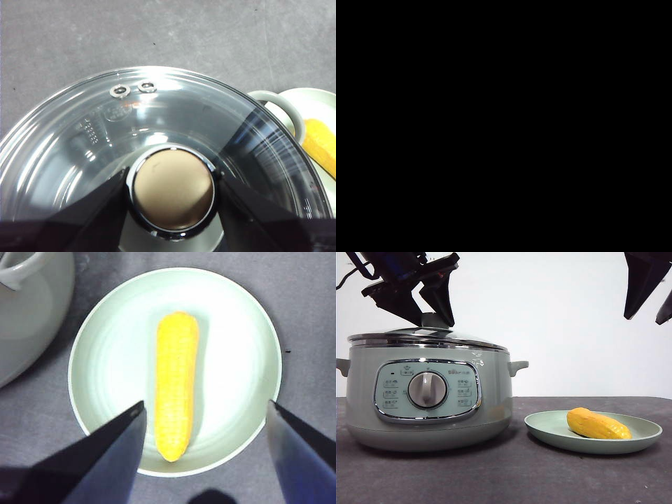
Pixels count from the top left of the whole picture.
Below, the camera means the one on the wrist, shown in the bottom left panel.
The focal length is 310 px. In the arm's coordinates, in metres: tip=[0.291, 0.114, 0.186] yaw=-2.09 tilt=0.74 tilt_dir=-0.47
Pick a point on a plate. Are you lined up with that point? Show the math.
Plate: pixel (110, 313)
Where the gripper would land if it went straight down: (213, 441)
Gap right in the image ≈ -0.104 m
Gap up in the image ≈ 0.124 m
Image right, in the arm's axes = (cos(yaw), sin(yaw)) = (cos(-2.09), sin(-2.09)) = (-0.496, -0.868)
Image up, in the arm's axes = (-sin(yaw), cos(yaw)) = (0.868, -0.496)
Move = gap right × image right + gap up × image up = -0.104 × (-0.496, -0.868) + 0.124 × (0.868, -0.496) = (0.159, 0.029) m
New position = tip + move = (0.291, 0.114) + (0.159, 0.029) = (0.450, 0.143) m
Length of the move = √(0.159² + 0.029²) = 0.162 m
Lined up (within 0.02 m)? 0.162 ≥ 0.02, so no
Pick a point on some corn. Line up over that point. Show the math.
Corn: pixel (175, 384)
Where the gripper would land if it went straight down: (213, 441)
Gap right in the image ≈ -0.033 m
Gap up in the image ≈ 0.044 m
Image right, in the arm's axes = (cos(yaw), sin(yaw)) = (cos(-2.09), sin(-2.09)) = (-0.496, -0.868)
Image up, in the arm's axes = (-sin(yaw), cos(yaw)) = (0.868, -0.496)
Move = gap right × image right + gap up × image up = -0.033 × (-0.496, -0.868) + 0.044 × (0.868, -0.496) = (0.055, 0.007) m
New position = tip + move = (0.291, 0.114) + (0.055, 0.007) = (0.346, 0.121) m
Length of the move = √(0.055² + 0.007²) = 0.055 m
Already lined up (within 0.02 m)? 0.055 ≥ 0.02, so no
